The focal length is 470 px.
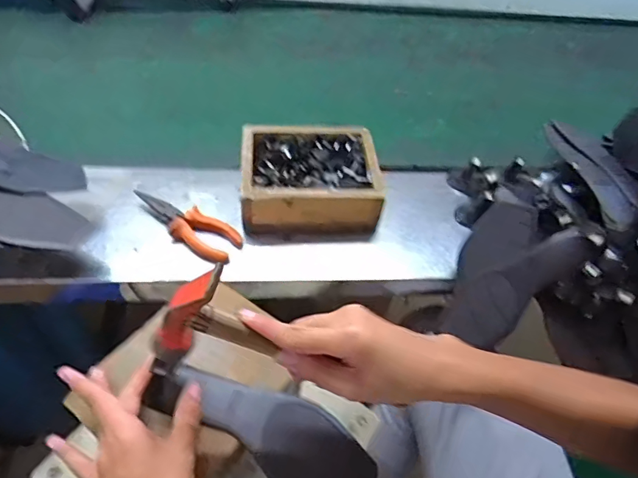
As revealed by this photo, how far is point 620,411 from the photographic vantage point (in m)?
0.382

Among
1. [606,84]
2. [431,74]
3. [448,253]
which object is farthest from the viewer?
[606,84]

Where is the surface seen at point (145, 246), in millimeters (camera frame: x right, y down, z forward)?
(-219, 10, 596)

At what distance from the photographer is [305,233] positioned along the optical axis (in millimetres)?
604

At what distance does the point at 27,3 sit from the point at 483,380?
47.29 inches

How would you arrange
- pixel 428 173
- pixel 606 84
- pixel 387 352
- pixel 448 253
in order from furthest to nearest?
pixel 606 84 > pixel 428 173 > pixel 448 253 > pixel 387 352

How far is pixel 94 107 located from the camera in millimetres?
843

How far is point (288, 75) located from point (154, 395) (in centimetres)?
64.8

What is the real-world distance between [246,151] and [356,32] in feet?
1.891

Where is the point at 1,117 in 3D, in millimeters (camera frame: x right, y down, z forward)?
(-417, -160, 624)

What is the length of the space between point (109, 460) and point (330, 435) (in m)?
0.186

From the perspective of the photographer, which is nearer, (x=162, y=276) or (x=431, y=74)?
(x=162, y=276)

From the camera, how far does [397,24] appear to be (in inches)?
41.91

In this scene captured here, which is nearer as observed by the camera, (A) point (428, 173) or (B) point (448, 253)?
(B) point (448, 253)

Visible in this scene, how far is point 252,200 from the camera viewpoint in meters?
0.576

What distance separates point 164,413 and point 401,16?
97.7 cm

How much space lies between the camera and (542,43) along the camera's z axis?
108.8 centimetres

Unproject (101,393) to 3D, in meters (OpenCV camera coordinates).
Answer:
(-0.175, 0.125, 0.383)

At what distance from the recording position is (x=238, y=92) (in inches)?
34.89

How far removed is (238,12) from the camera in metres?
1.064

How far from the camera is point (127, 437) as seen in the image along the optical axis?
360 millimetres

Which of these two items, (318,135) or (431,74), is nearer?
(318,135)
